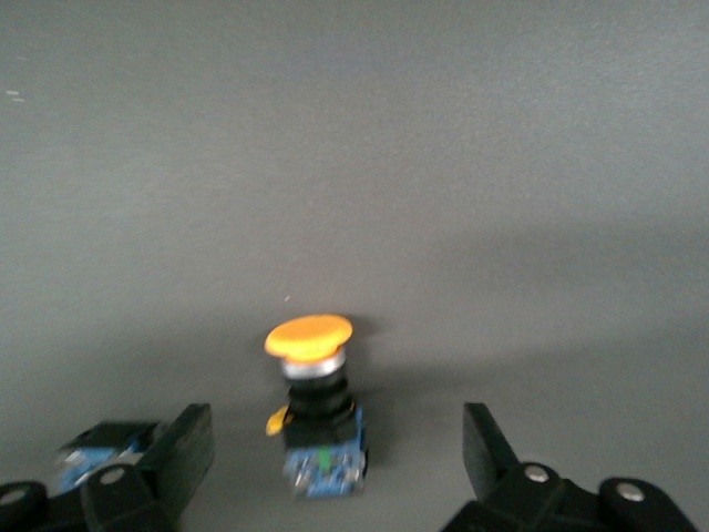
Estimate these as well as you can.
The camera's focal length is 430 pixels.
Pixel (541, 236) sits 20.1 centimeters from the camera.
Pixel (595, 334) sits 20.6 centimeters from the camera.
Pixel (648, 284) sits 20.1 centimeters from the camera.
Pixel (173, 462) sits 12.0 centimeters from the camera.
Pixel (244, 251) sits 21.0 centimeters from the camera.
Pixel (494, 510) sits 8.5 centimeters from the camera.
